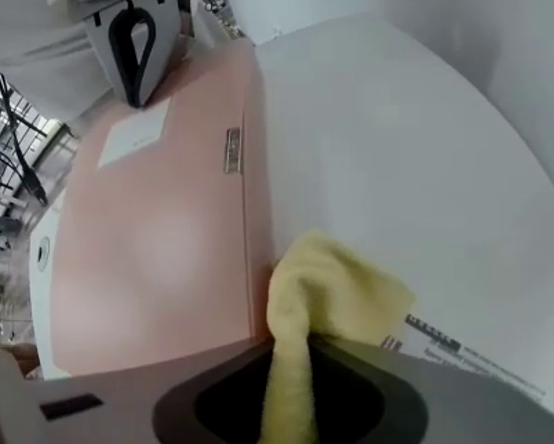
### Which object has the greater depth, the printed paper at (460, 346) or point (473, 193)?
point (473, 193)

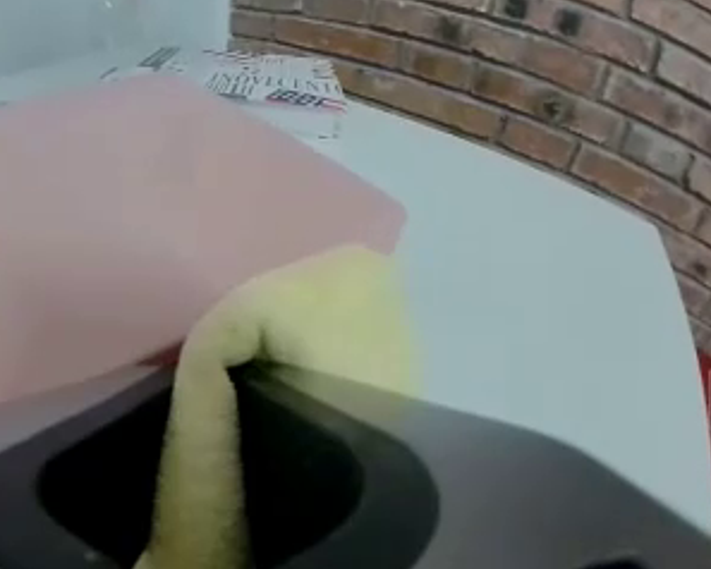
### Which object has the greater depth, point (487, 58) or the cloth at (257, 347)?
point (487, 58)

